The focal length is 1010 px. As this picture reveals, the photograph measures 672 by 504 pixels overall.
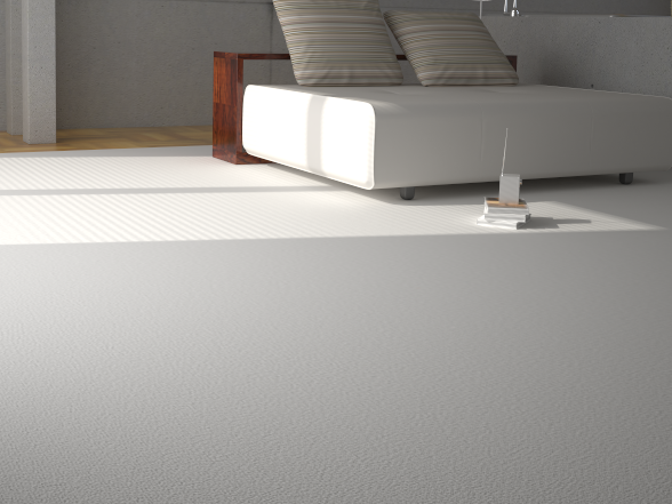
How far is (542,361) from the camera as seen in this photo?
2.86 m

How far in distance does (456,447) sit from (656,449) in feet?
1.45

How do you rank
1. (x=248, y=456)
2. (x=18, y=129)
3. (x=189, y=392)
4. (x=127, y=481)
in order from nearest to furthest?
(x=127, y=481), (x=248, y=456), (x=189, y=392), (x=18, y=129)

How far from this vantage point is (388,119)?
5.07 meters

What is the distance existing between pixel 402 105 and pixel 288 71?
13.7 feet

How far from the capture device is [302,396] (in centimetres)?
254

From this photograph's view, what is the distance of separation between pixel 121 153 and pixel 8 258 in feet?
10.2

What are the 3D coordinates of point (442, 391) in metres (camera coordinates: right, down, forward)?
(0.27, 0.35, 2.61)

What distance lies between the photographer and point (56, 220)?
4.56m

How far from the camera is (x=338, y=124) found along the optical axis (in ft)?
17.4

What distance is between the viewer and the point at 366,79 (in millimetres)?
6415

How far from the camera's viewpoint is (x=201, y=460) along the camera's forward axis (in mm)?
2164

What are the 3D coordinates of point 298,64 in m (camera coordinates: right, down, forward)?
(-0.23, -1.17, 6.25)

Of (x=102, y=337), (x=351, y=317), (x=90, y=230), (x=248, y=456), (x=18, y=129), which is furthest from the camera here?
(x=18, y=129)

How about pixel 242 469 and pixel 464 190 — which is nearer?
pixel 242 469

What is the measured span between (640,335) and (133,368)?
1.52 metres

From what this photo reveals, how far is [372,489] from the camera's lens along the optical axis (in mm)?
2060

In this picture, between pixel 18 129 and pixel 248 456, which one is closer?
pixel 248 456

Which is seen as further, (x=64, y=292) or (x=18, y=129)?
(x=18, y=129)

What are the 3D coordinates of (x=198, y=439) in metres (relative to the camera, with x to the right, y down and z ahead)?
(-0.30, 0.41, 2.26)

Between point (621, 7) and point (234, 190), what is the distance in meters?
6.98

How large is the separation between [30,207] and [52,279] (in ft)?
4.65

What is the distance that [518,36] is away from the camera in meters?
8.18
